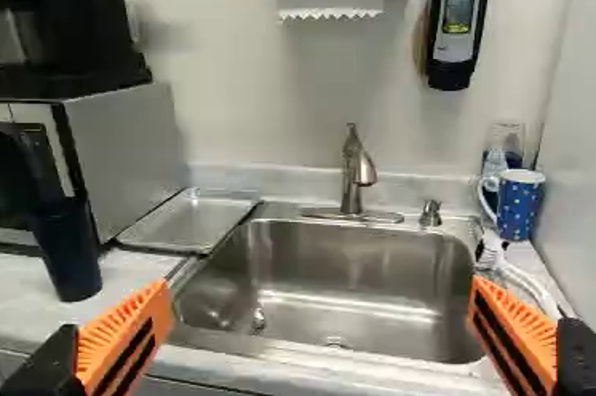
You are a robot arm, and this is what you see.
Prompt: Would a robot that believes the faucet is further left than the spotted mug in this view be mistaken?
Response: no

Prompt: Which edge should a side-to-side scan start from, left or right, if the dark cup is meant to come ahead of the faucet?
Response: left

